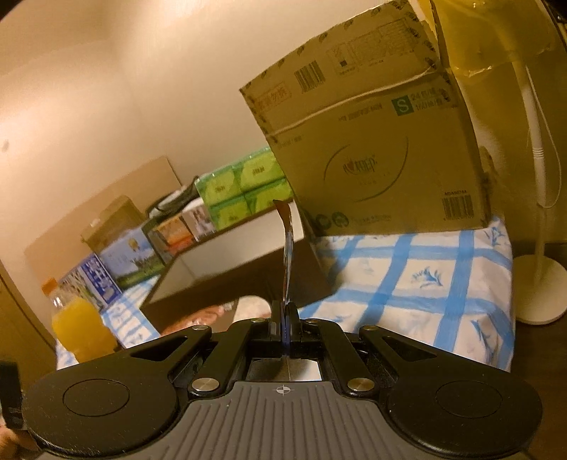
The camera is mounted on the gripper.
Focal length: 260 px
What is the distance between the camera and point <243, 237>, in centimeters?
64.9 centimeters
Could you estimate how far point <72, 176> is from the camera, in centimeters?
140.9 centimeters
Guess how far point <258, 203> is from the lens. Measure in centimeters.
67.2 centimeters
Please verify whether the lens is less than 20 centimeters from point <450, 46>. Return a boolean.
false
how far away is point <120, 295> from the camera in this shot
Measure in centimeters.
97.1 centimeters
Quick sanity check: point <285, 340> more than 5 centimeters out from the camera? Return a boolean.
true
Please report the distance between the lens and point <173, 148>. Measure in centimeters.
179.3 centimeters
